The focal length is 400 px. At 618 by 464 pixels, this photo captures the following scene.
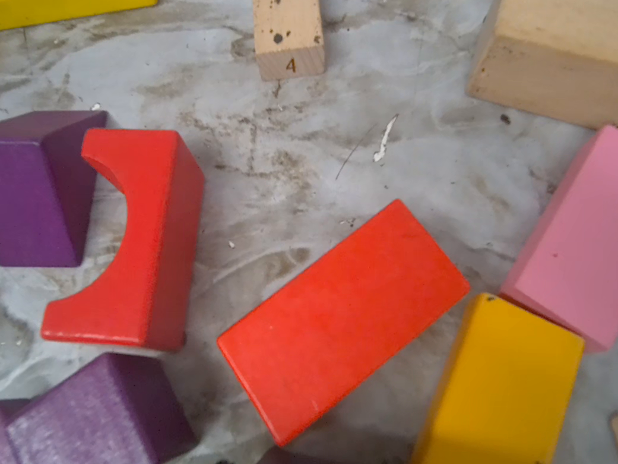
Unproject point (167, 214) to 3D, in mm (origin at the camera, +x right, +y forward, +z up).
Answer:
(-39, 111, 4)

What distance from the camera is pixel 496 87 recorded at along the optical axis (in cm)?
13.9

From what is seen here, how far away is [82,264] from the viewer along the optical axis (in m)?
0.137

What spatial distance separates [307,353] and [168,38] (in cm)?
13.2

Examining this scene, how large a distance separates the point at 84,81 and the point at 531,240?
171 millimetres

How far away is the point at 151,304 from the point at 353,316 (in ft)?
0.171

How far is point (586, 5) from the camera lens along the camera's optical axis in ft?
0.401

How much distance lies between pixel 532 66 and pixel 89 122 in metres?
0.148

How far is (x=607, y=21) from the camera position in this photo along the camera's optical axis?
120 millimetres

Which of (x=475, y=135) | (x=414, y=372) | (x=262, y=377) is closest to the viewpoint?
(x=262, y=377)

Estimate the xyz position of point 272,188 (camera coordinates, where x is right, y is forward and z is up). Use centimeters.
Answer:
(-1.3, 14.1, 1.4)

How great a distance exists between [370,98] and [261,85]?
0.041 metres

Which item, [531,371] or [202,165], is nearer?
[531,371]

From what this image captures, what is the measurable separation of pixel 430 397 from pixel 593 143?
0.089 meters

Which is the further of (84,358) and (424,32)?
(424,32)

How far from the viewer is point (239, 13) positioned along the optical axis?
16.6cm

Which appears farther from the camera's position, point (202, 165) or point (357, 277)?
point (202, 165)

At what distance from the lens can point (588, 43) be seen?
0.119 meters

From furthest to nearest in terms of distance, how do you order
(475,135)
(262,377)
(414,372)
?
(475,135)
(414,372)
(262,377)

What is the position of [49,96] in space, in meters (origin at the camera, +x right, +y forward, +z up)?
(-0.101, 0.158, 0.049)

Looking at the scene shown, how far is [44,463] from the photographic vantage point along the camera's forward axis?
91 millimetres

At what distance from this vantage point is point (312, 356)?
0.096 metres

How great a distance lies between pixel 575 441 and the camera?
4.42 inches
